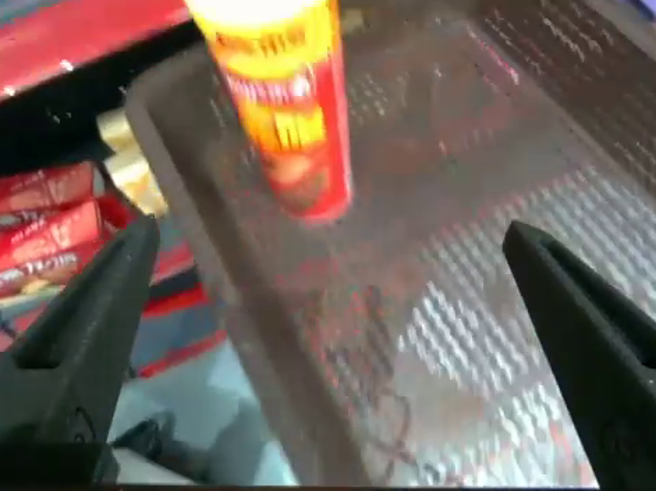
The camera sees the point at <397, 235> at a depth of forty centimetres.
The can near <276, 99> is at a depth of twenty-four centimetres.
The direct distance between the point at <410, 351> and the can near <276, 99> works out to twenty-three centimetres.
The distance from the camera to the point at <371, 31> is forty-three centimetres.
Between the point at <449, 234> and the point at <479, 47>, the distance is nineteen centimetres.
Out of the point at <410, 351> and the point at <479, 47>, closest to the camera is the point at <410, 351>.
